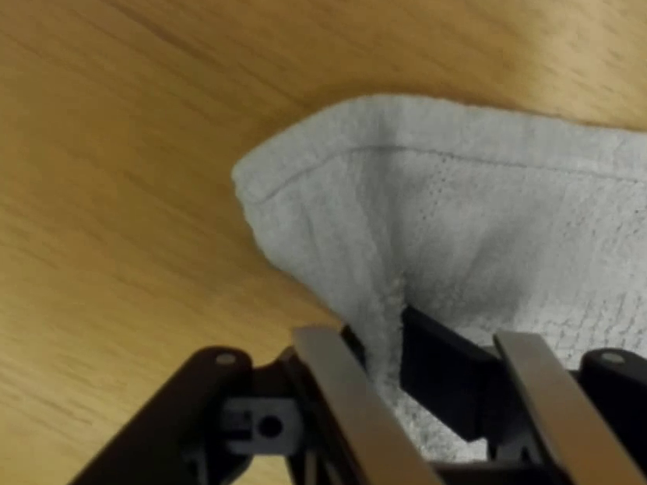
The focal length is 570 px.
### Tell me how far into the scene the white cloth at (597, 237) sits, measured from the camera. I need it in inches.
Looks like 6.4 in.

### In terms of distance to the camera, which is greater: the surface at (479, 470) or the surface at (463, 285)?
The surface at (463, 285).

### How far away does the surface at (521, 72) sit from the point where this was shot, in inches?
Its depth is about 5.8 in.

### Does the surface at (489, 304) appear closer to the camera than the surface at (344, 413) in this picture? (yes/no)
no

